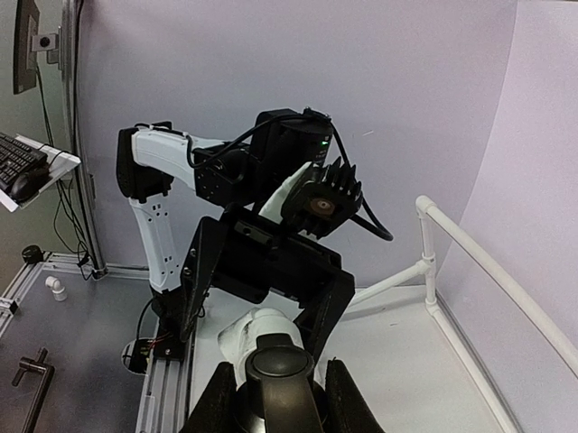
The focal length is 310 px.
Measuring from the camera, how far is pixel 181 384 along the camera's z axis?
547 millimetres

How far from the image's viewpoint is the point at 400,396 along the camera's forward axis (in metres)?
0.578

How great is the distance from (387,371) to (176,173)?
0.622 metres

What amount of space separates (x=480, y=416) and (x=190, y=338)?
0.706 meters

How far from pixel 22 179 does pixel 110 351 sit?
421 millimetres

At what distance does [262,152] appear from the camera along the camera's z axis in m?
0.287

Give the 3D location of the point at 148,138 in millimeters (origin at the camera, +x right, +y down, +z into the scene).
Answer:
(-195, -115, 416)

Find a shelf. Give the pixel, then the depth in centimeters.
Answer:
[63,162], 57.1 centimeters

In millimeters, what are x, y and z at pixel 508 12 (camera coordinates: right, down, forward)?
(599, -544, 545)

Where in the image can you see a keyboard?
(20, 156)

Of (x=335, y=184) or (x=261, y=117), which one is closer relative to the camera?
(x=335, y=184)

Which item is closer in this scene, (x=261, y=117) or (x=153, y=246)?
(x=261, y=117)

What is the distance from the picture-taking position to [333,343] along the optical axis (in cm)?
71.0

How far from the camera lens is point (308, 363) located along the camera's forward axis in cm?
7.8

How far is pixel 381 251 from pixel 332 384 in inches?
32.83

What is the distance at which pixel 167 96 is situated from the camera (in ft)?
1.998

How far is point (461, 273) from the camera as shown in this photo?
0.834 meters

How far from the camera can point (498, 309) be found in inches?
26.12

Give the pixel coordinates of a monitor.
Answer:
[26, 46]

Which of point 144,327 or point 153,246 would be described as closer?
point 153,246
